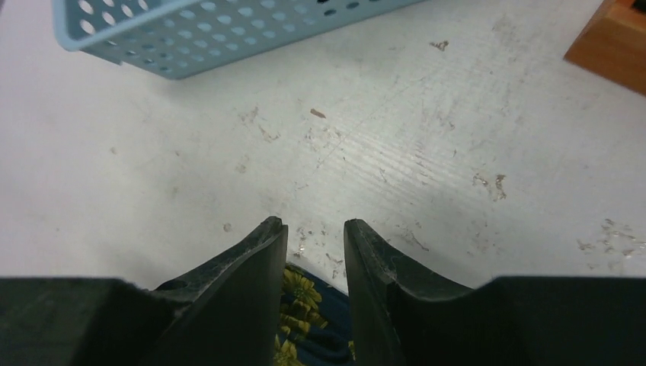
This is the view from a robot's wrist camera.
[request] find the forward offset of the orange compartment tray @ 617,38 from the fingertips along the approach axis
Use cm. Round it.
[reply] 7
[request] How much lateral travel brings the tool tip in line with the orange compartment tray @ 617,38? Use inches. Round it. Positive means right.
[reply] +6
